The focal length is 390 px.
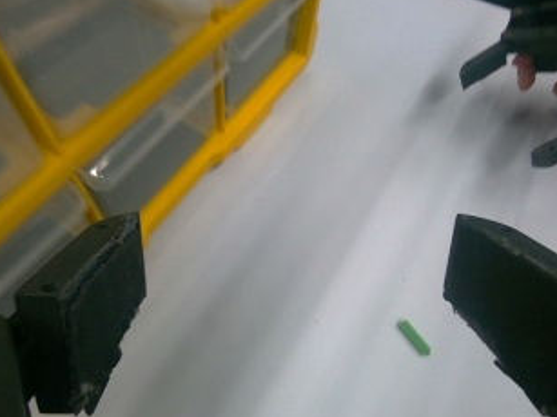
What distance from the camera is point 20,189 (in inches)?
6.19

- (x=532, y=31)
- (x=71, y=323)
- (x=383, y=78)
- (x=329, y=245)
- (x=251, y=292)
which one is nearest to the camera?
(x=71, y=323)

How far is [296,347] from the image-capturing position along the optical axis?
0.838ft

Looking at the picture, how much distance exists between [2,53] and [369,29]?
40.6 cm

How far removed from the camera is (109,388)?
0.751 ft

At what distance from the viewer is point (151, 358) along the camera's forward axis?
241mm

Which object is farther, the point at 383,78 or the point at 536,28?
the point at 383,78

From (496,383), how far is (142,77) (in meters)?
0.282

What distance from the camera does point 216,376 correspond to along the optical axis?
0.789 ft

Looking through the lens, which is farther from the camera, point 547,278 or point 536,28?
point 536,28

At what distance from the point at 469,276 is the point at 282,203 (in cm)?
22.7

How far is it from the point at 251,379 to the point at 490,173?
0.883ft

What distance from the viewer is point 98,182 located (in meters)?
0.190

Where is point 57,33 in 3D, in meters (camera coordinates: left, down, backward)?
(0.081, -0.064, -0.138)

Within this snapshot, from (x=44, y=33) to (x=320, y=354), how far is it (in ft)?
0.741

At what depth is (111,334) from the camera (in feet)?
0.255

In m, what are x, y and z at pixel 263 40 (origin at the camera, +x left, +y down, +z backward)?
(0.011, -0.119, -0.278)

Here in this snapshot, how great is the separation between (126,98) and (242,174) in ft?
0.475

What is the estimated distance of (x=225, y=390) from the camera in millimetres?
237

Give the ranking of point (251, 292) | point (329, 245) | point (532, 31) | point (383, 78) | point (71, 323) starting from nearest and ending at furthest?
point (71, 323)
point (251, 292)
point (329, 245)
point (532, 31)
point (383, 78)

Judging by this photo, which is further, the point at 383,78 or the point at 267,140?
the point at 383,78

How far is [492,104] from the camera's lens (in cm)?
40.1

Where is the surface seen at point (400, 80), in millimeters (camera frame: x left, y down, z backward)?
(-124, -131, -407)
